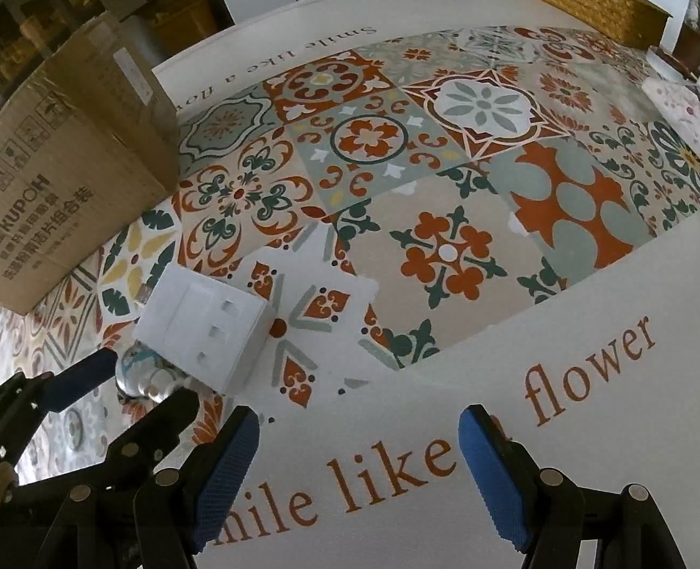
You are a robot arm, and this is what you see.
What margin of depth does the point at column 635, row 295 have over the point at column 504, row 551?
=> Roughly 3.3cm.
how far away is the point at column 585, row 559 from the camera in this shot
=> About 8.2cm.
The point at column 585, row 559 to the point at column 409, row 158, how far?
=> Somewhere around 23.8cm.
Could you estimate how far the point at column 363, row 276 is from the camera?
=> About 15.9cm.
